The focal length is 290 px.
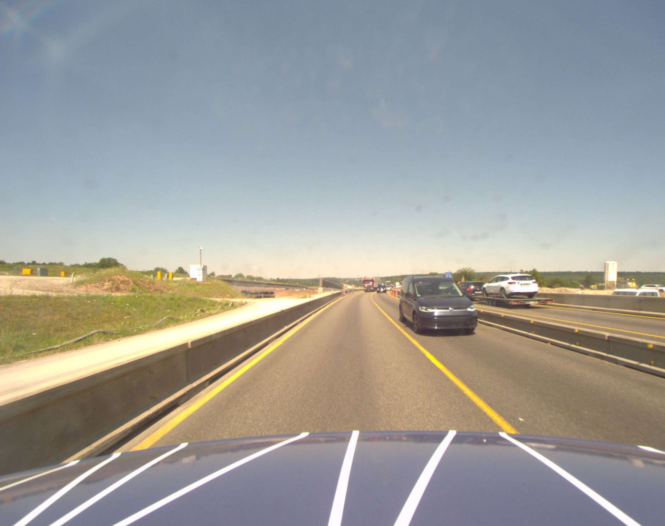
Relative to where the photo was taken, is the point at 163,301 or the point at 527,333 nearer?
the point at 527,333

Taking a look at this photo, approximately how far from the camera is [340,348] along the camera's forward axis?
293 inches

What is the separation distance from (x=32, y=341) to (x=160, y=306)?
35.5 feet

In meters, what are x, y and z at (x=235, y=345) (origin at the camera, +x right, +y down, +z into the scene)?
(-2.00, 1.73, 6.04)

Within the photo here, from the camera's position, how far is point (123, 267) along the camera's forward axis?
111 ft

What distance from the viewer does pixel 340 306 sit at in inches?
875

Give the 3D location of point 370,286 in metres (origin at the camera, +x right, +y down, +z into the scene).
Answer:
(10.13, 6.09, 73.18)

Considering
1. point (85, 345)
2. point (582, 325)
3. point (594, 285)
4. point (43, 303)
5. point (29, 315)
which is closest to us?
point (582, 325)

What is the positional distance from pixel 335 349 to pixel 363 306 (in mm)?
14269

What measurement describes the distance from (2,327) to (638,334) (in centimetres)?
2199

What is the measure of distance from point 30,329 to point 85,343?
3.88 m

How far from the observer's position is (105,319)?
1539cm

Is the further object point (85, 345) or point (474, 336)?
point (85, 345)

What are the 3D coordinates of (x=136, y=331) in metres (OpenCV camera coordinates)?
(-8.29, 2.96, 12.74)

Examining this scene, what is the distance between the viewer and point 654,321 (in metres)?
9.55

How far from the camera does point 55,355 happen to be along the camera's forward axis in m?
9.10

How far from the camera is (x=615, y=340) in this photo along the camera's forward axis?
22.4 feet

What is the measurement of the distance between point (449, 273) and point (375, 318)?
44801 millimetres

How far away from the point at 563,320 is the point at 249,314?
1668 cm

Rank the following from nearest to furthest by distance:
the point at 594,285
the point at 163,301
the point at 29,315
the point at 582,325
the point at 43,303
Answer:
the point at 582,325, the point at 29,315, the point at 43,303, the point at 163,301, the point at 594,285

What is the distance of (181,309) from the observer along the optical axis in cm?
2328

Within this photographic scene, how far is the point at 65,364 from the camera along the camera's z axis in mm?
7487
